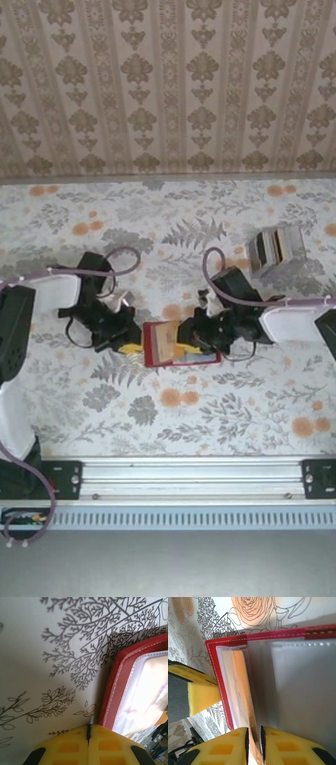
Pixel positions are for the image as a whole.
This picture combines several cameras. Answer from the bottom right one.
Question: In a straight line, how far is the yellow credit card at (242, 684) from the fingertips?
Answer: 3.5 centimetres

